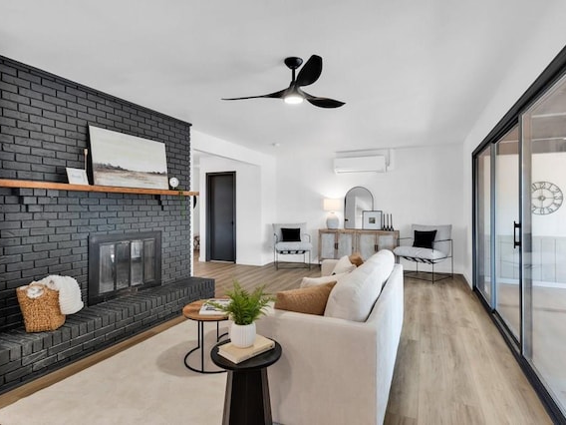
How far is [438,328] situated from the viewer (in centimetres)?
353

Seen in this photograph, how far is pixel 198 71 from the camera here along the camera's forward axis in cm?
301

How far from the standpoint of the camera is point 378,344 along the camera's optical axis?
1.74 metres

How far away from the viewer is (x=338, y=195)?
732 centimetres

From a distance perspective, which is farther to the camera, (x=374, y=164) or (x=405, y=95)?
(x=374, y=164)

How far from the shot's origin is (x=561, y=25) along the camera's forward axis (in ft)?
6.24

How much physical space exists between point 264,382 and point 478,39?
265cm

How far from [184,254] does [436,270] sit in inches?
182

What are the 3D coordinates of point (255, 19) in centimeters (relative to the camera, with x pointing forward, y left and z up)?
(219, 17, 124)

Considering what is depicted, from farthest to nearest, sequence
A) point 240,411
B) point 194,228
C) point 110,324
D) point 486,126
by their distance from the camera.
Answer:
point 194,228 > point 486,126 > point 110,324 > point 240,411

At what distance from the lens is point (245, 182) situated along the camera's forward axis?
757 cm

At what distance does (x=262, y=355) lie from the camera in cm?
170

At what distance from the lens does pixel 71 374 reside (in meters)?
2.65

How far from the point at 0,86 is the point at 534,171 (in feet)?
13.5

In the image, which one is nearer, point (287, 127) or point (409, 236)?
point (287, 127)

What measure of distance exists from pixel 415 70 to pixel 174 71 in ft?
6.90

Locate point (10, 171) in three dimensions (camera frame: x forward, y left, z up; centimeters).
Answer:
(283, 223, 34)

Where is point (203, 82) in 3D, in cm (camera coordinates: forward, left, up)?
(327, 75, 124)

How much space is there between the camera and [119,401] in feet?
7.42

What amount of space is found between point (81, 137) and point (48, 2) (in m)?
1.60

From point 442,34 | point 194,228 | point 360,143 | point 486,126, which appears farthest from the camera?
point 194,228

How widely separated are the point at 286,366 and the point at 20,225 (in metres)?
2.53

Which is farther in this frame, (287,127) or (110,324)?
(287,127)
